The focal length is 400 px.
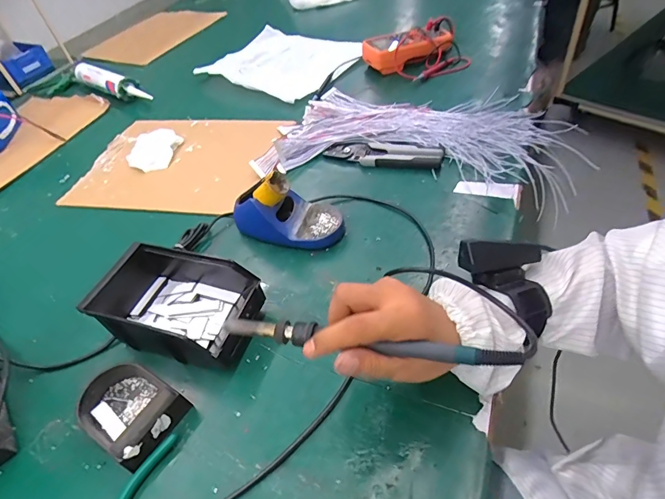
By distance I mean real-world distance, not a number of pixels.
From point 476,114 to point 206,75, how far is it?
589 mm

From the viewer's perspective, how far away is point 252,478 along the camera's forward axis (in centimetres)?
36.2

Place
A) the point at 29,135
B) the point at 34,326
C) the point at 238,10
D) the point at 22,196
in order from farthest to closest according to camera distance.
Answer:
the point at 238,10 → the point at 29,135 → the point at 22,196 → the point at 34,326

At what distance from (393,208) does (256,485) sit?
1.232ft

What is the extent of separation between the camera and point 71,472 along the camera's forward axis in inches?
15.30

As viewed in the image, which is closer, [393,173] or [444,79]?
[393,173]

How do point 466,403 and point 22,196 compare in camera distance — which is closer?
point 466,403

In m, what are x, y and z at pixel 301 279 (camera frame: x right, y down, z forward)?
(-0.040, 0.038, 0.516)

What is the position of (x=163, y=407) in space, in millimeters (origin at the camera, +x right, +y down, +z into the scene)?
(-162, 152, 387)

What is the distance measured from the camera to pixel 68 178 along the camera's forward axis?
0.746 metres

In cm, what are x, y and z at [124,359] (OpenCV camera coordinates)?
(-24.3, 12.9, 47.3)

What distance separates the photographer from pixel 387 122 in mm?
679

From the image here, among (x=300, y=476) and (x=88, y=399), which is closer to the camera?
(x=300, y=476)

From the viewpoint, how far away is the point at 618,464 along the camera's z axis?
418mm

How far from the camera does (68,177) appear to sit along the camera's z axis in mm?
749

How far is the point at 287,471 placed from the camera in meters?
0.361

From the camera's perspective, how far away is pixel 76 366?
0.472 meters

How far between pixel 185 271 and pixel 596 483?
1.687 feet

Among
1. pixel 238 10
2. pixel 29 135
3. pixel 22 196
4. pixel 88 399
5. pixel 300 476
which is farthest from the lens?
pixel 238 10

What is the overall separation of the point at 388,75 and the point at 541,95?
0.846 meters

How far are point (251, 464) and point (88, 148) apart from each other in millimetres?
733

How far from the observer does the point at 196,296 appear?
0.490 meters

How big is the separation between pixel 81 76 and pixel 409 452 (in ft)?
3.494
